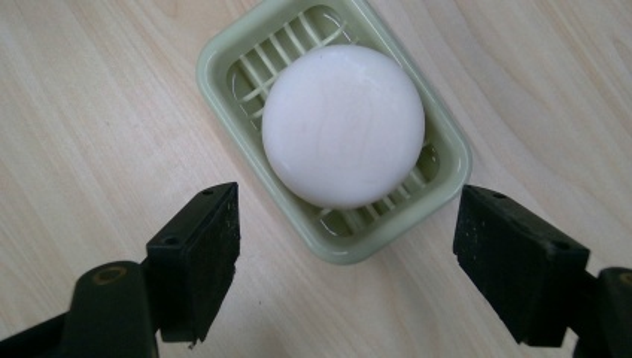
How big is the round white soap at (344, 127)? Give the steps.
Physical span ≈ 6.4 cm
Edge pixels: (292, 62), (393, 189)
Apparent span = √((393 − 292)² + (189 − 62)²) = 162 px
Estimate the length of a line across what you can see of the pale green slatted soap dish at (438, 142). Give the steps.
Physical span ≈ 8.5 cm
Edge pixels: (255, 171), (412, 62)
Apparent span = √((412 − 255)² + (171 − 62)²) = 191 px
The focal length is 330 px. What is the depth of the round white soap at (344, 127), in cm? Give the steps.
Distance from the camera = focal length × physical span / apparent span = 330 × 6.4 / 162 = 13.0 cm
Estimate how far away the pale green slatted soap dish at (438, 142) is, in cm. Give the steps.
Distance from the camera = focal length × physical span / apparent span = 330 × 8.5 / 191 = 14.7 cm
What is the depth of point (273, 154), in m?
0.13
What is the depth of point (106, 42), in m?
0.18
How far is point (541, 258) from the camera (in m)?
0.07
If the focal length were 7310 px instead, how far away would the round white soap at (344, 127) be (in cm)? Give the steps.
Distance from the camera = focal length × physical span / apparent span = 7310 × 6.4 / 162 = 288.8 cm
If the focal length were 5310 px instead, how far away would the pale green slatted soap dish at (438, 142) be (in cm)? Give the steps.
Distance from the camera = focal length × physical span / apparent span = 5310 × 8.5 / 191 = 236.3 cm
